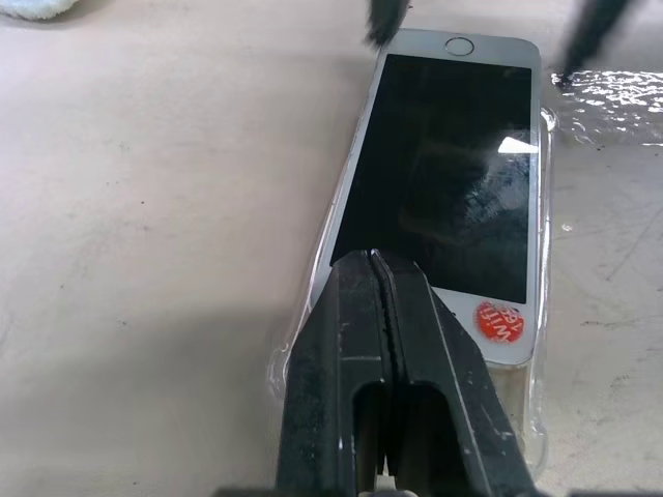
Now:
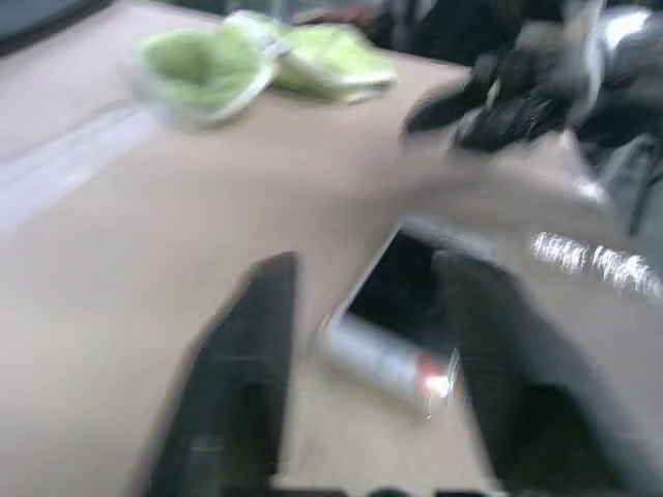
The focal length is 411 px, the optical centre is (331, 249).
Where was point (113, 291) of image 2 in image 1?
out of view
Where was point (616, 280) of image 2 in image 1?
out of view
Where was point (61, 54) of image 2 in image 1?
out of view
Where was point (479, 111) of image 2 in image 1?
out of view
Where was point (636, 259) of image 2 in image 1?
out of view
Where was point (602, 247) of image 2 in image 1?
out of view
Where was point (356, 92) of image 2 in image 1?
out of view
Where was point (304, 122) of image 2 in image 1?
out of view
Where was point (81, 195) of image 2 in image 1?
out of view
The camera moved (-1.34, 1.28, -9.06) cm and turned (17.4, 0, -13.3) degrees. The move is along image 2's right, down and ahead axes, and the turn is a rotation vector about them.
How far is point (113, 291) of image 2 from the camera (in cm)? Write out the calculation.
Same point in image 1: out of view, so can't triangulate
Estimated depth ≈ 17.9 cm
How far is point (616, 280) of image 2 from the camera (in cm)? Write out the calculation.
Same point in image 1: out of view, so can't triangulate
Estimated depth ≈ 23.6 cm
